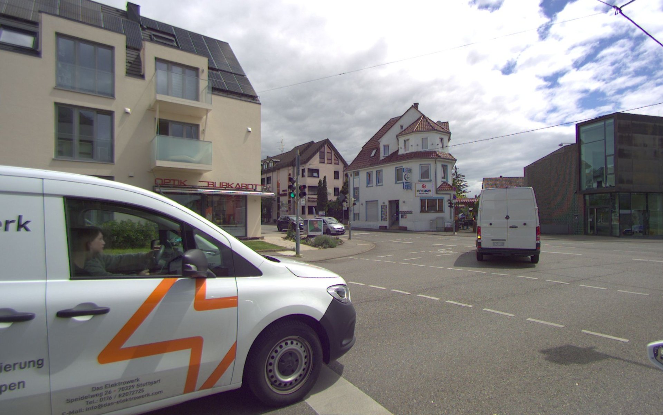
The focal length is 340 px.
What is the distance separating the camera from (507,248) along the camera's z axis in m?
11.0

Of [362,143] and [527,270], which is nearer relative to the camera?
[527,270]

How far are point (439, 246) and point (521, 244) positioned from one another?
6061 mm

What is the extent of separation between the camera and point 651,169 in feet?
94.0

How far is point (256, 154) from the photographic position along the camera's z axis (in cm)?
1893

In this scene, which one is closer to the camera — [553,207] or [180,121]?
[180,121]

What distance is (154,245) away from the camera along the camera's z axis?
2.35 meters

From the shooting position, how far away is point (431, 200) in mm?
35808

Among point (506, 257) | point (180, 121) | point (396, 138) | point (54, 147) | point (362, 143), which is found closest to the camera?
point (506, 257)

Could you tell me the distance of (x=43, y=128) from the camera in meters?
13.5

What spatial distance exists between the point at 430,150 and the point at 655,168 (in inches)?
731

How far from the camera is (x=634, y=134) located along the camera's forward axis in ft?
93.1

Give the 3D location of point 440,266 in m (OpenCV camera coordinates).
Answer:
(3.28, 1.67, 10.44)

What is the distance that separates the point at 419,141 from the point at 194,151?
26282mm

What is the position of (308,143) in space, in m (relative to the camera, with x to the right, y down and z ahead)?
(-4.70, -11.50, 61.49)

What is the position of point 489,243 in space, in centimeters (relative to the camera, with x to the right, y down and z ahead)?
(515, 105, 1124)

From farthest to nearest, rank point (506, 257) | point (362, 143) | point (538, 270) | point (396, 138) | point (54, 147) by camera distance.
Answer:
point (362, 143)
point (396, 138)
point (54, 147)
point (506, 257)
point (538, 270)

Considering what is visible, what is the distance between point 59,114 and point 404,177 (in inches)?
1122

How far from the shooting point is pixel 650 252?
13975 mm

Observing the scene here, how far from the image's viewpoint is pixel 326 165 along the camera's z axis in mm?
59139

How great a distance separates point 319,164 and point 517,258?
1884 inches

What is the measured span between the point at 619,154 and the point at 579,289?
2795 centimetres
